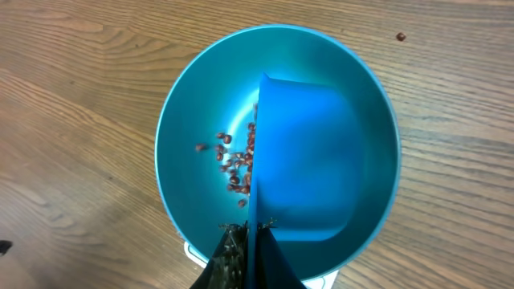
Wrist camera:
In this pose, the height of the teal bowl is ten centimetres.
